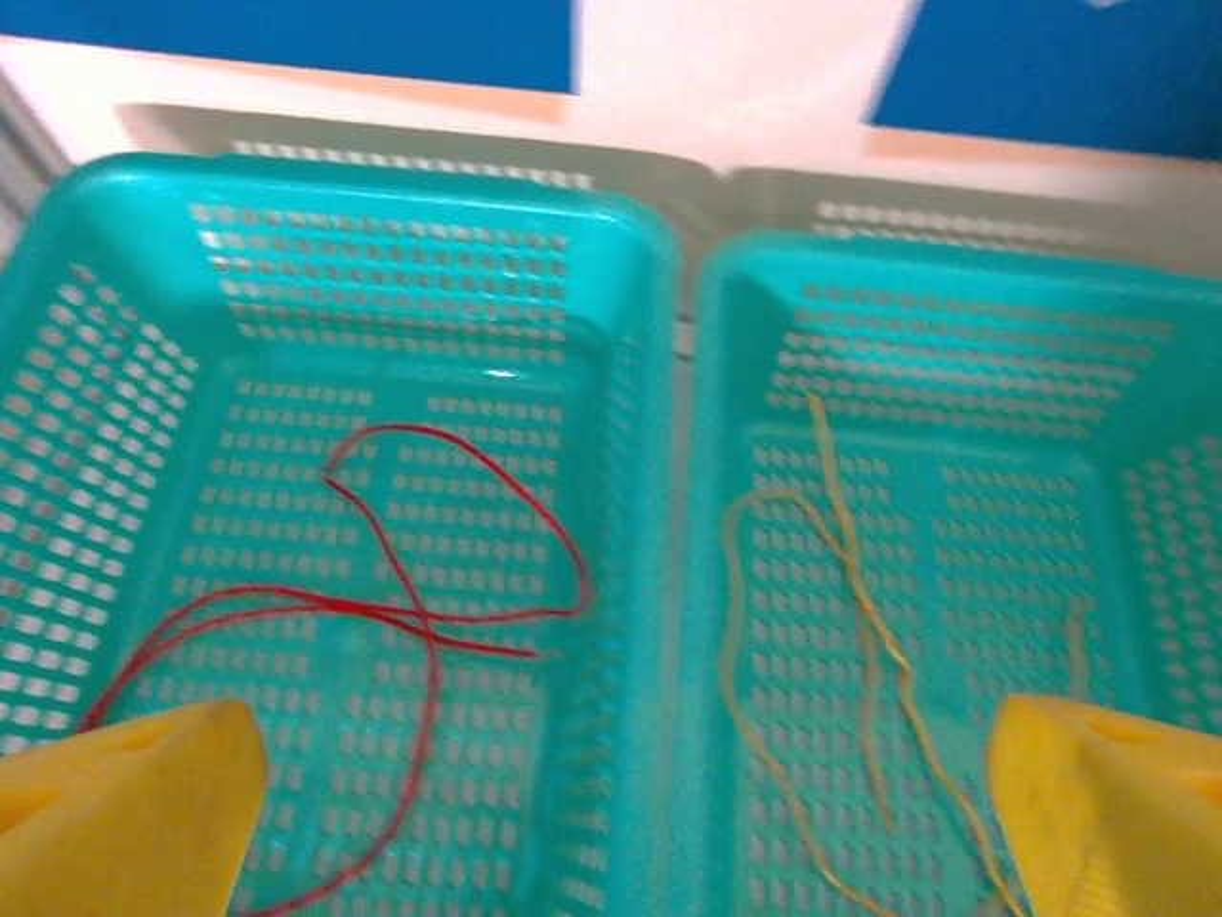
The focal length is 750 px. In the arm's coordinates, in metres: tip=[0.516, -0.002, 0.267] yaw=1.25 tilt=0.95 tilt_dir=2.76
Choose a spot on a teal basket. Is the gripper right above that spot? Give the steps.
Teal basket: pixel (214, 316)
Where the gripper would land: (585, 814)
Offset right in the picture ≈ -0.186 m
Offset up in the picture ≈ 0.227 m
Picture right, in the arm's axes = (cos(yaw), sin(yaw)) = (cos(1.25), sin(1.25)) = (0.315, 0.949)
Picture up, in the arm's axes = (-sin(yaw), cos(yaw)) = (-0.949, 0.315)
Move = offset right × picture right + offset up × picture up = -0.186 × (0.315, 0.949) + 0.227 × (-0.949, 0.315) = (-0.274, -0.105) m
Target = tip + move = (0.516, -0.002) + (-0.274, -0.105) = (0.242, -0.107) m
Distance to move = √((-0.274)² + (-0.105)²) = 0.293 m
Lined up (within 0.02 m)? 0.293 ≥ 0.02, so no
